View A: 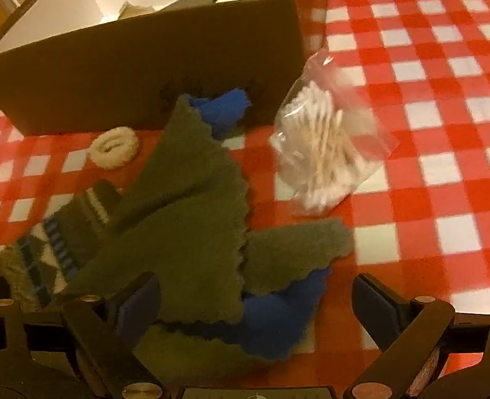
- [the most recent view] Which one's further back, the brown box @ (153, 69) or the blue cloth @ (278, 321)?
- The brown box
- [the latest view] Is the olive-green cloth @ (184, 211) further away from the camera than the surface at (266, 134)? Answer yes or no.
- No
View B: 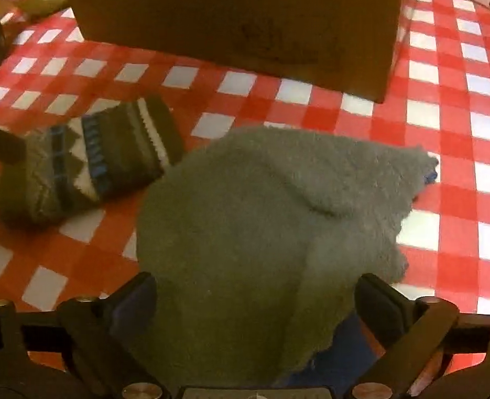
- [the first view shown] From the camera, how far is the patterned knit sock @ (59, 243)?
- 28.9 cm
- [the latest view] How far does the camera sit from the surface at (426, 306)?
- 9.0 cm
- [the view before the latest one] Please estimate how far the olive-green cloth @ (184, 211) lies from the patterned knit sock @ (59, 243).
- 11.6 cm
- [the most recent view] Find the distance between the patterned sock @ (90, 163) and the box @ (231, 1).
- 16.4 cm
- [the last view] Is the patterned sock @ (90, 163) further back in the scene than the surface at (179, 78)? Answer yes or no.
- No
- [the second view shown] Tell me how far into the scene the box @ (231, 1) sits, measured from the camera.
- 27.9 cm
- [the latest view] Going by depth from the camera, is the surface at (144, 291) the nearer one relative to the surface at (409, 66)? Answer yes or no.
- Yes
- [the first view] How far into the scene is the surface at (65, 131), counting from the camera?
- 38.6 cm
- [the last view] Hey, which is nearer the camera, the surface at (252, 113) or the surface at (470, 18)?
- The surface at (252, 113)
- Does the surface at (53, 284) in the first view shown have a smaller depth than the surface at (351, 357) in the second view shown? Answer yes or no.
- No
